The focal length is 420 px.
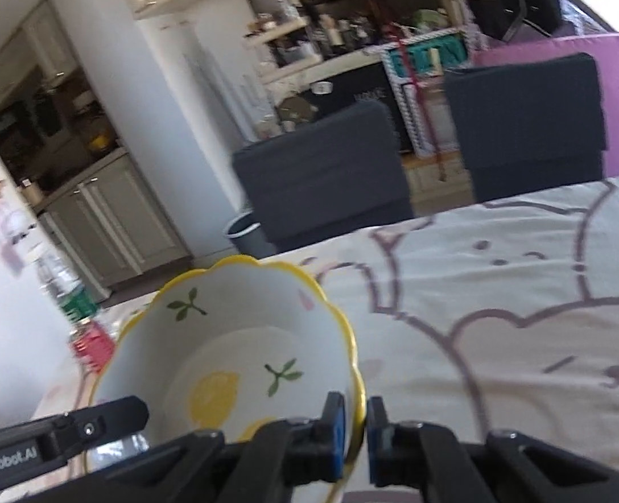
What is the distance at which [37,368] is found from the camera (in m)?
1.075

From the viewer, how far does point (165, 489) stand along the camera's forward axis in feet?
0.201

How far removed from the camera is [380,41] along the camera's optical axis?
1818 millimetres

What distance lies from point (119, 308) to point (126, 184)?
184.5 centimetres

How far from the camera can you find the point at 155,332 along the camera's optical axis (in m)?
0.200

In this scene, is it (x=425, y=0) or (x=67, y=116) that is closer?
(x=425, y=0)

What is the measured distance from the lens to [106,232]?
2.658m

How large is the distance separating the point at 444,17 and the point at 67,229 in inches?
106.05

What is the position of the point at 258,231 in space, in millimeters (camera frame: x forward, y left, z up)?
(2178, 263, 103)

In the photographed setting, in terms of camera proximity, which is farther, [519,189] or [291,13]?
[291,13]

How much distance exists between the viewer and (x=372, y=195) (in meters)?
1.015

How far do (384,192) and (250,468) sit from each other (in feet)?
3.201

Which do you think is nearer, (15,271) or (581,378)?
(581,378)

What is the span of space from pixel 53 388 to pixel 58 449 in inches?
27.17

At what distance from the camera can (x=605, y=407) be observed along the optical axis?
0.270 meters

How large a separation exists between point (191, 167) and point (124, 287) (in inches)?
48.58

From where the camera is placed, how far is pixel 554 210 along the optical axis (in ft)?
1.656

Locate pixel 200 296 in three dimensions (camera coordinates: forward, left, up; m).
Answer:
(0.198, 0.052, -0.020)

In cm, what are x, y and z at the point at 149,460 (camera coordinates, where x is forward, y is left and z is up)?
(7.2, 3.3, -4.0)

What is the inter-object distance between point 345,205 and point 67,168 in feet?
8.776

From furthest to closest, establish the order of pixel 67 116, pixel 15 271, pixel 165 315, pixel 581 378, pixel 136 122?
1. pixel 67 116
2. pixel 136 122
3. pixel 15 271
4. pixel 581 378
5. pixel 165 315

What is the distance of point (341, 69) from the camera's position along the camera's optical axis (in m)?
1.916

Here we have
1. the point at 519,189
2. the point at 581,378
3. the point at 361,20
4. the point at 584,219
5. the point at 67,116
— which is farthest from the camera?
the point at 67,116
